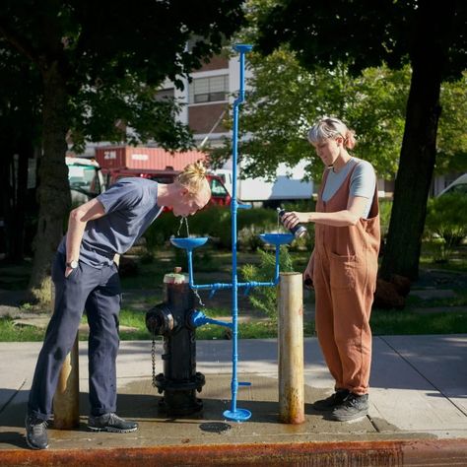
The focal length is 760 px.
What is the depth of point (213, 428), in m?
4.75
